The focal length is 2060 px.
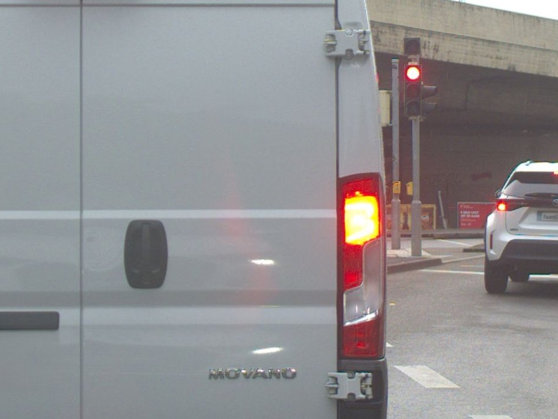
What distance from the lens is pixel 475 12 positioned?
58.0 metres

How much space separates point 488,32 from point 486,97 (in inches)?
209

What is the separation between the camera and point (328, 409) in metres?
6.73

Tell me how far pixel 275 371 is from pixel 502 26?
53163 mm

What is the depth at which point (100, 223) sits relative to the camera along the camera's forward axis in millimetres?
6664

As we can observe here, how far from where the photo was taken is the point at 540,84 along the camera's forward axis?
217ft

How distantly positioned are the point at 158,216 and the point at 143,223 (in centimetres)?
5

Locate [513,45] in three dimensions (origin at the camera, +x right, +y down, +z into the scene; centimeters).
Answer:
(675, -471, 5961)

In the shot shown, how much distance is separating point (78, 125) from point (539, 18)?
181 ft

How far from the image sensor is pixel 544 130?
72468mm

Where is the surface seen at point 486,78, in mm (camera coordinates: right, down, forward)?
(6376, -4003, 63414)

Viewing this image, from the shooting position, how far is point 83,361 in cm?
667

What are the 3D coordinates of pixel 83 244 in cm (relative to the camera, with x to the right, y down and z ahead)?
(-63, 11, 665)

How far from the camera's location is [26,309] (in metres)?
6.65

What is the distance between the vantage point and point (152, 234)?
6.69 m

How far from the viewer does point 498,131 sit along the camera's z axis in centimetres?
7250
